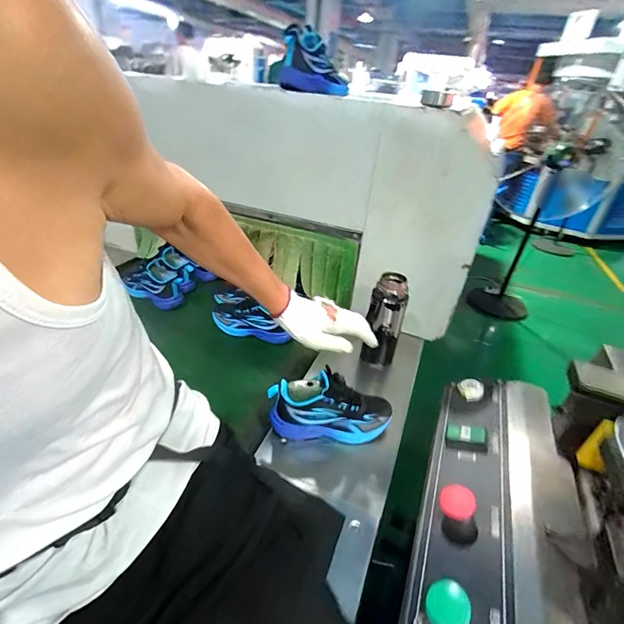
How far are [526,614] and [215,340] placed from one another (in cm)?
79.0

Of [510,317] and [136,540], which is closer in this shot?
[136,540]

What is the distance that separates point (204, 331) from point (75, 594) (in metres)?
0.664

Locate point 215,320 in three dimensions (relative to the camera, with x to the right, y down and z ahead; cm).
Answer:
(-26.8, 2.4, 97.6)

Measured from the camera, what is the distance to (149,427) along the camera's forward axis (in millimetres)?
375

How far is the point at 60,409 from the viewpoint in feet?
0.766

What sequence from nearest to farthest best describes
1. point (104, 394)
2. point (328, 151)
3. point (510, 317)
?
point (104, 394) → point (328, 151) → point (510, 317)

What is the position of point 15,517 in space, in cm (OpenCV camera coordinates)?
(-22.9, 15.9, 27.0)

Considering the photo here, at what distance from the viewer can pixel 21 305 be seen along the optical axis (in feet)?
0.544

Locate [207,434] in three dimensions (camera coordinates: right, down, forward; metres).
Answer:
(-0.137, 0.160, 0.460)

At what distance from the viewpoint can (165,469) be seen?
41.8 cm

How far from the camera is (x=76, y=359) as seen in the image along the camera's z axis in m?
0.220

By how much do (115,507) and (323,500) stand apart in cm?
32.7

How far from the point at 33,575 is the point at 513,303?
101.18 inches

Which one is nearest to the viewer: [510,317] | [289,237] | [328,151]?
[328,151]

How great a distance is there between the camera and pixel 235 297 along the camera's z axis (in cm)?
103.0

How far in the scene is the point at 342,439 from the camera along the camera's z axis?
0.665 meters

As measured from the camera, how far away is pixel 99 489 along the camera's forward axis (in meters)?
0.324

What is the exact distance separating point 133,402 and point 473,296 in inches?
96.12

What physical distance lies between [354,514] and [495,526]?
0.222m

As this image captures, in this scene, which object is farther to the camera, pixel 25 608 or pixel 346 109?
pixel 346 109

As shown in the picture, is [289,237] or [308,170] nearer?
[308,170]

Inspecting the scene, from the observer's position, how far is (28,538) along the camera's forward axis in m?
0.286
